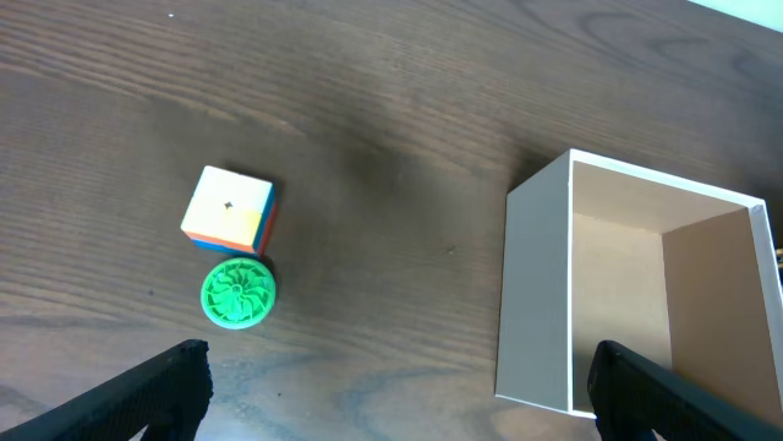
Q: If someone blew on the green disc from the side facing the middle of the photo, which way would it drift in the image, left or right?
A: left
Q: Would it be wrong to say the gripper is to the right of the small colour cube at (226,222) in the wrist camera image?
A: no
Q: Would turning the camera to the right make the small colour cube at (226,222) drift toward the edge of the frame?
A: yes
